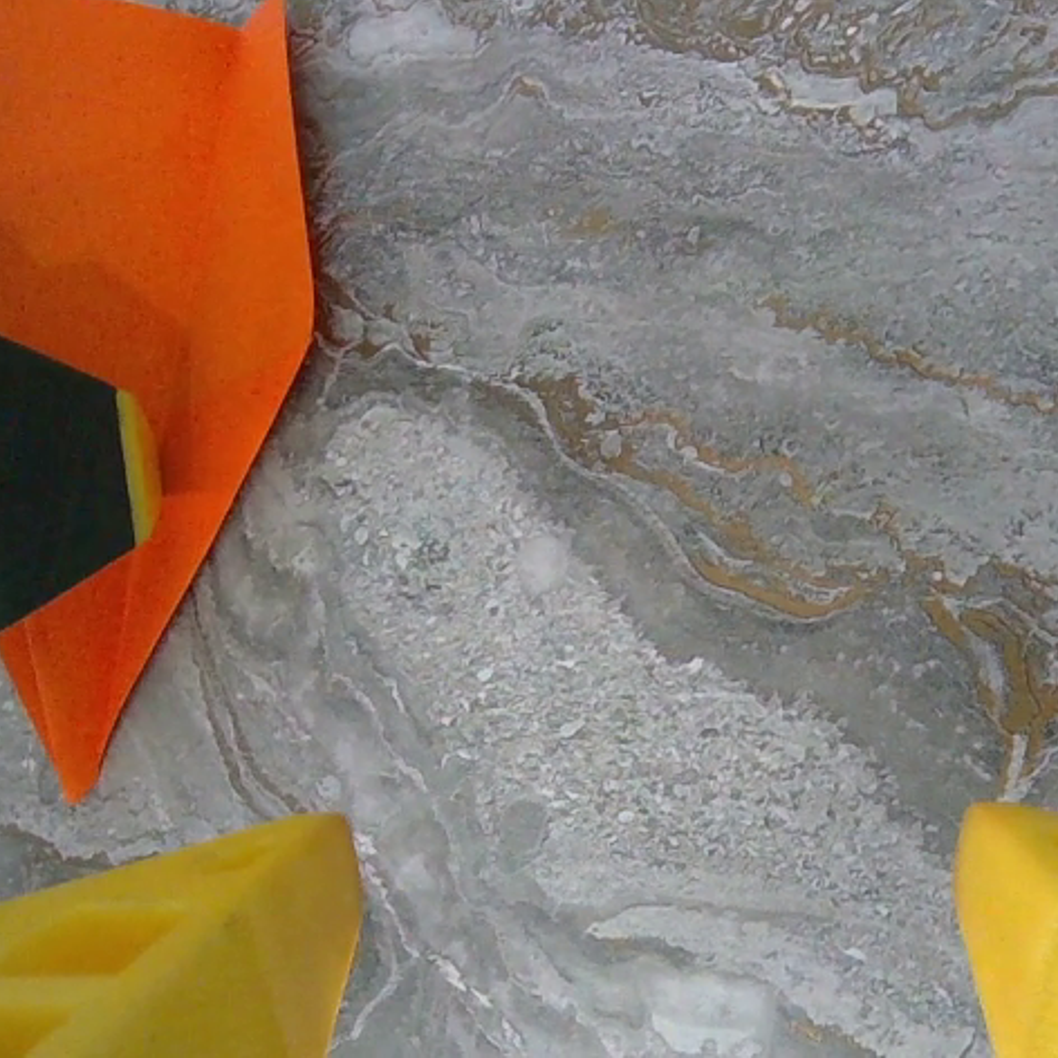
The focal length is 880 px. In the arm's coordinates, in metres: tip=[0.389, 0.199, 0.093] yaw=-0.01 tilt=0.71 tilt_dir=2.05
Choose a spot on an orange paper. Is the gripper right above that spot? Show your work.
Orange paper: pixel (115, 171)
Spot straight below the gripper: (808, 774)
Gap right in the image ≈ -0.175 m
Gap up in the image ≈ 0.153 m
Image right, in the arm's axes = (cos(yaw), sin(yaw)) = (cos(-0.01), sin(-0.01)) = (1.000, -0.010)
Image up, in the arm's axes = (-sin(yaw), cos(yaw)) = (0.010, 1.000)
Move = gap right × image right + gap up × image up = -0.175 × (1.000, -0.010) + 0.153 × (0.010, 1.000) = (-0.173, 0.155) m
Goal = tip + move = (0.389, 0.199) + (-0.173, 0.155) = (0.216, 0.354) m
Length of the move = √((-0.173)² + 0.155²) = 0.232 m
Lined up (within 0.02 m)? 0.232 ≥ 0.02, so no
